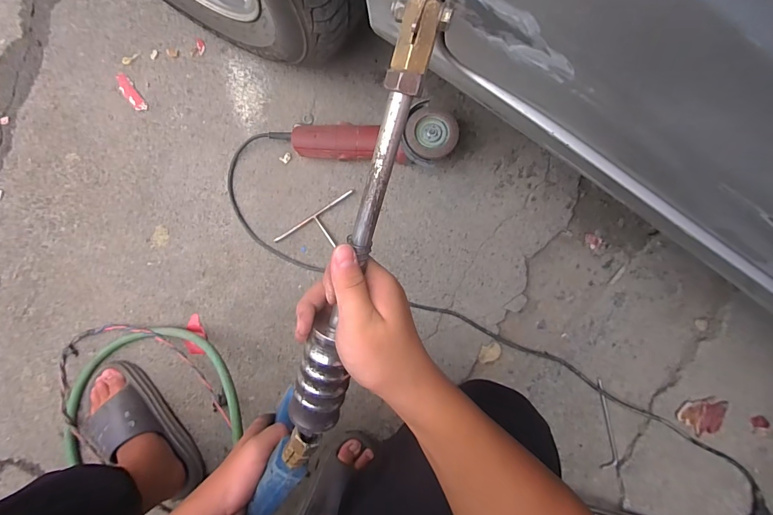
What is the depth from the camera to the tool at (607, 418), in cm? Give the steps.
Edge pixels: (599, 378), (603, 469)
Actual size across the view ≈ 17.7 cm
Size in pixels = sqrt((603 - 599)^2 + (469 - 378)^2) = 91 px
Focal length ≈ 380 px
Distance = focal length * actual size / size in pixels = 380 * 17.7 / 91 = 73.9 cm
